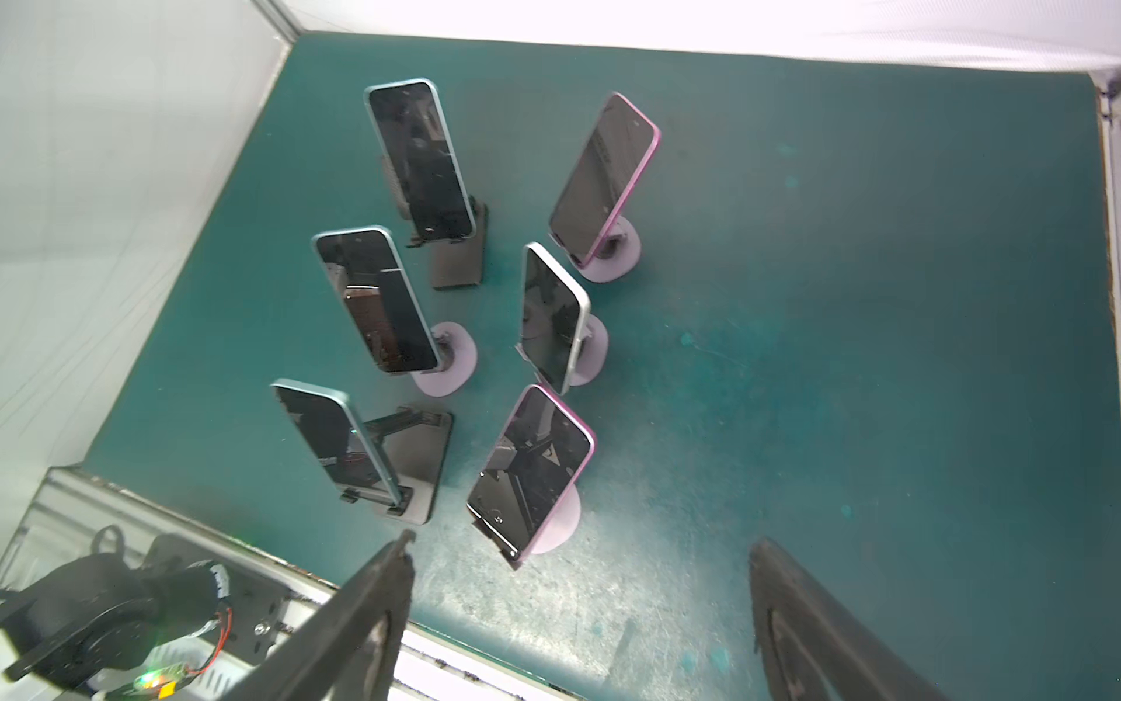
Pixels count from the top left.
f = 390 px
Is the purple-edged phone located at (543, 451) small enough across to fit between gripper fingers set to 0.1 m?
yes
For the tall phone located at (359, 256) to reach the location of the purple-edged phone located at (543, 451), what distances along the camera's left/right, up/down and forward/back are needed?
right: 0.165 m, then down: 0.151 m, then back: 0.034 m
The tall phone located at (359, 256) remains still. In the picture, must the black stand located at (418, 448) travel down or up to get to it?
up
